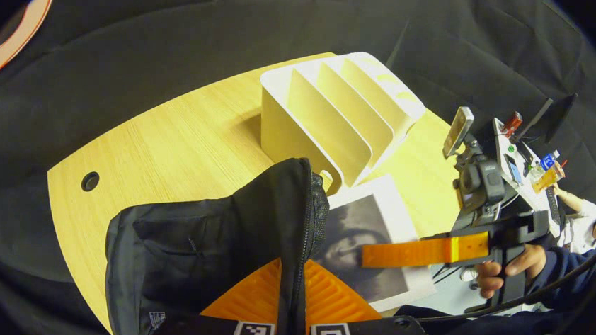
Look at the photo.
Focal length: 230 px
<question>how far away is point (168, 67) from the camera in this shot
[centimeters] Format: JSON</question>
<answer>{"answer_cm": 43.0}</answer>
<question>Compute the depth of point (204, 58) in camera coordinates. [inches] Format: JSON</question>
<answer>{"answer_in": 19.1}</answer>
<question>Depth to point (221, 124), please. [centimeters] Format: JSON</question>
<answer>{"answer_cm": 50.7}</answer>
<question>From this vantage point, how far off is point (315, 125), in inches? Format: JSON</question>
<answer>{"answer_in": 16.7}</answer>
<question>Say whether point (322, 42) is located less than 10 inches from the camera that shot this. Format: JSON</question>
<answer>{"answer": false}</answer>
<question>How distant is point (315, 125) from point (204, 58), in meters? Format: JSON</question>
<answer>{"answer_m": 0.358}</answer>
